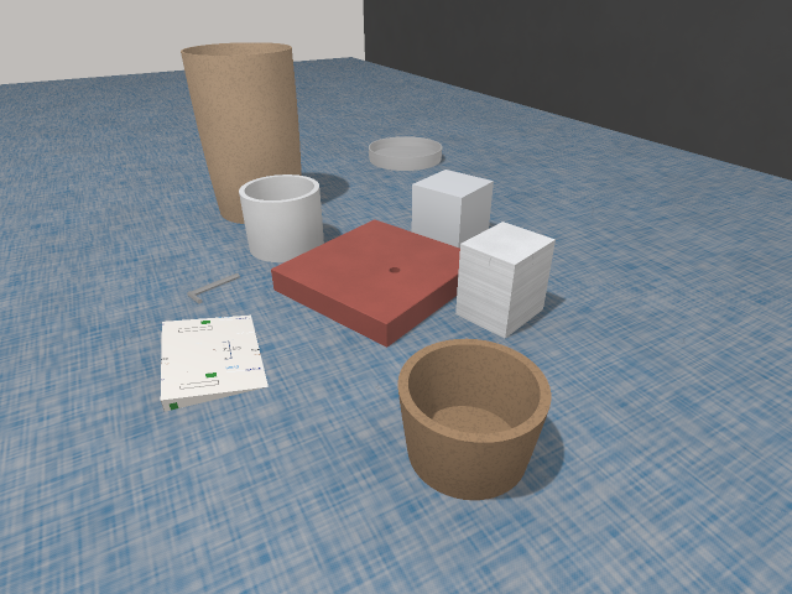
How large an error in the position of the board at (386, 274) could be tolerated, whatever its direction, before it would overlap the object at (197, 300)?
approximately 3.2 centimeters
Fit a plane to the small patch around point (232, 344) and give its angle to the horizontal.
approximately 9 deg
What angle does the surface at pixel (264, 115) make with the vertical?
approximately 1 deg
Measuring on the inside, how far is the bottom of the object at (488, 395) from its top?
approximately 3.5 centimeters
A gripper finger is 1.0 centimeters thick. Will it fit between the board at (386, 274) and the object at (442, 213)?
yes
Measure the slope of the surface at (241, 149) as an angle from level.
approximately 88 deg
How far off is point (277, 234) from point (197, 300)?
approximately 7.4 centimeters
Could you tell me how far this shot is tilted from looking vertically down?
approximately 58 deg
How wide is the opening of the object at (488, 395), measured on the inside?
approximately 5.4 centimeters
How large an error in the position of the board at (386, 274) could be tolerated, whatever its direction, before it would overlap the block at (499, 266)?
approximately 1.2 centimeters
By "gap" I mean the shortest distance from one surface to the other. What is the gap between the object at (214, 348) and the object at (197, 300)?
approximately 2.5 centimeters
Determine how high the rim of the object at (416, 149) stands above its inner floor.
approximately 1.1 centimeters
